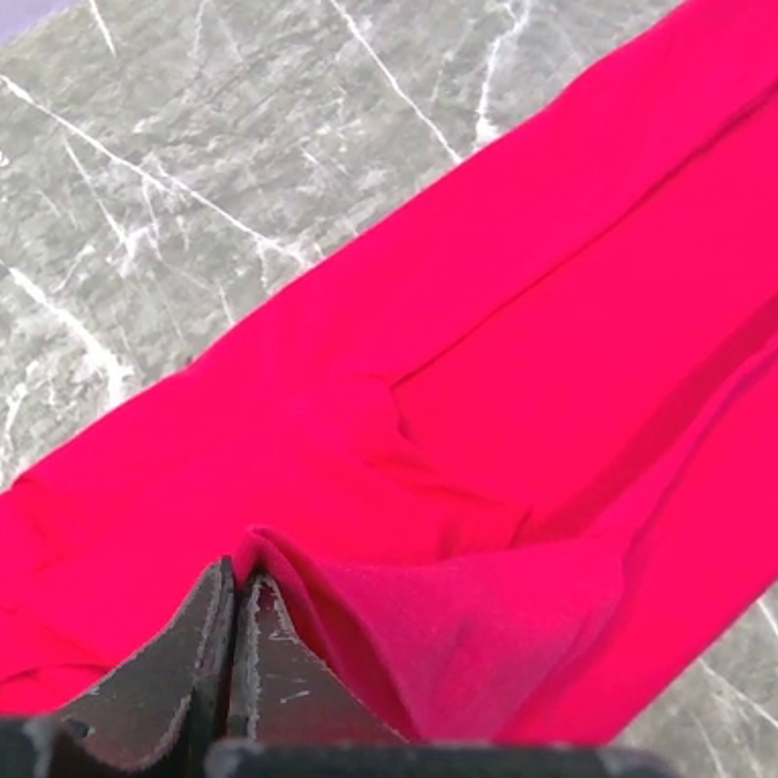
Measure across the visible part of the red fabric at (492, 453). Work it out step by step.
Real span ≈ 26.7 cm
Edges: (347, 248), (660, 689)
Apparent span = sqrt((660 - 347)^2 + (689 - 248)^2) = 541 px
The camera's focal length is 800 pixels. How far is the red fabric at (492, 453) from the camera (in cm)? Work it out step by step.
Distance = focal length * real span / apparent span = 800 * 26.7 / 541 = 39.5 cm
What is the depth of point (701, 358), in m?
0.398
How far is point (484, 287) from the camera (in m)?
0.420
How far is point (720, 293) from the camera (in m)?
0.412
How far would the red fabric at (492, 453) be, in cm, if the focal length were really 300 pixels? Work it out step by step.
Distance = focal length * real span / apparent span = 300 * 26.7 / 541 = 14.8 cm
